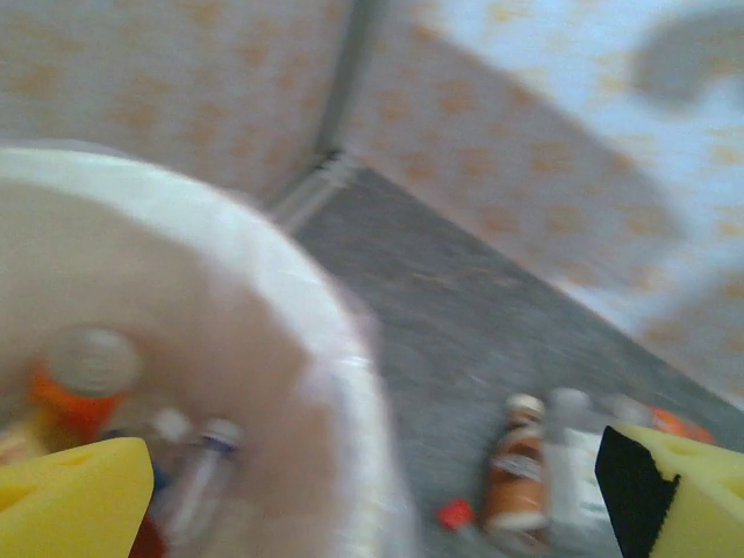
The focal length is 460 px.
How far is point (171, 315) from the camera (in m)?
0.31
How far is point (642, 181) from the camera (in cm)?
54.0
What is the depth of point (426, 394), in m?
0.53
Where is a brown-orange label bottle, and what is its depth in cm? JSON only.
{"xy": [515, 522], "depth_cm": 42.2}
